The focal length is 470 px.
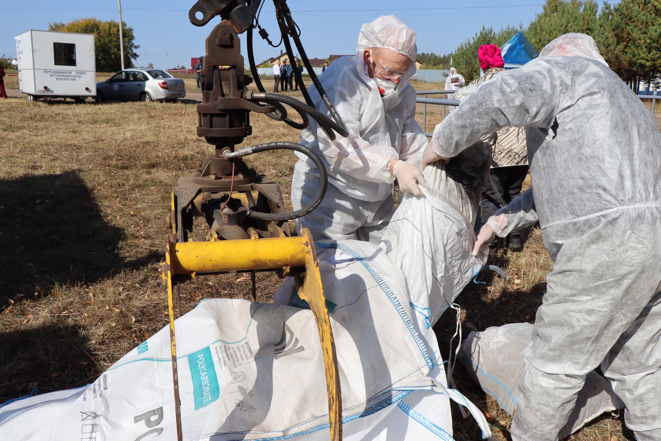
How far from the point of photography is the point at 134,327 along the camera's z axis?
2809mm

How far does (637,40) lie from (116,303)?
21545 mm

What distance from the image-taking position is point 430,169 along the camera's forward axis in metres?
1.98

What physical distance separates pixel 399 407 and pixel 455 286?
2.05ft

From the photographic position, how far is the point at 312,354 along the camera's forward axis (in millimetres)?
1740

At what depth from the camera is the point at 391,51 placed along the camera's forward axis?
2.13 metres

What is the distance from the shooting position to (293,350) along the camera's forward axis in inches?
70.1

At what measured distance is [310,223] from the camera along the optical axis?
7.87 feet

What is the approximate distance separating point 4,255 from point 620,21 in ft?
74.1

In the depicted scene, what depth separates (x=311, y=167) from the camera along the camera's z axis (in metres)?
2.38

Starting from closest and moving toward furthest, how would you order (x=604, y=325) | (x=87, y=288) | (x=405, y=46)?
(x=604, y=325) < (x=405, y=46) < (x=87, y=288)

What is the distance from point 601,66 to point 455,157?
608 mm

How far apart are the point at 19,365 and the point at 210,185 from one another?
1.70 m

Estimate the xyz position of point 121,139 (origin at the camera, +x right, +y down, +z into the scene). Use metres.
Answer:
(-3.59, -1.40, 8.13)

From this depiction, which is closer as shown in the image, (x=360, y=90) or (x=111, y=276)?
(x=360, y=90)

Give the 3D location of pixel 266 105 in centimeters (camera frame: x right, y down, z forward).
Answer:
(-22, -41, 168)

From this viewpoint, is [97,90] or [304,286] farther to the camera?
[97,90]

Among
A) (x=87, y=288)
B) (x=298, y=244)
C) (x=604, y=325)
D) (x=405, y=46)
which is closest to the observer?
(x=298, y=244)

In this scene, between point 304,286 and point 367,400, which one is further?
point 367,400

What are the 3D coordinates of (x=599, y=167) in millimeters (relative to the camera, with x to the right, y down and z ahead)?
(867, -171, 1528)

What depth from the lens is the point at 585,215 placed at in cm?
158

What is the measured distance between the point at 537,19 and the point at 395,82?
2754 cm

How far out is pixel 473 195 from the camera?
2066 millimetres
